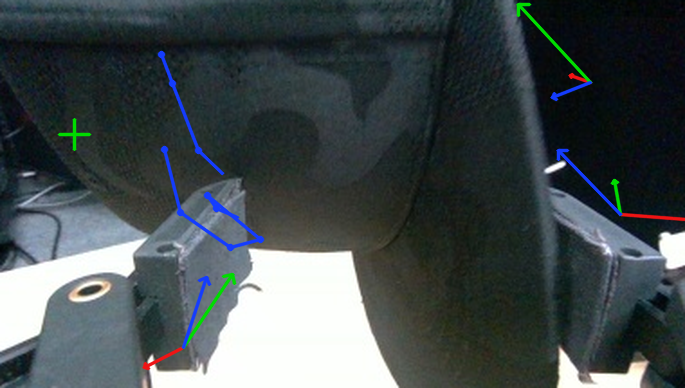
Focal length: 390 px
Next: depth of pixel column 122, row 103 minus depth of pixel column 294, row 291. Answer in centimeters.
My estimate is -35.1 centimeters.

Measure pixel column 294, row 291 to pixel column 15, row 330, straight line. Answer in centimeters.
approx 27.2 centimeters

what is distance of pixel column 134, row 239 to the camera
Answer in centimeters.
It's about 147.6 centimeters away.

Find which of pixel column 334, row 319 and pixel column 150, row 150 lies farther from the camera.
Pixel column 334, row 319 is further away.

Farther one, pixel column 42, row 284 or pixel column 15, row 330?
Pixel column 42, row 284 is the more distant one.

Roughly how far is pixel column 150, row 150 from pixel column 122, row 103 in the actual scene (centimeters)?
About 1.5 centimeters.

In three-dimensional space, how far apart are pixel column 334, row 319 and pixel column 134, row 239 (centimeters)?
Approximately 131.9 centimeters.

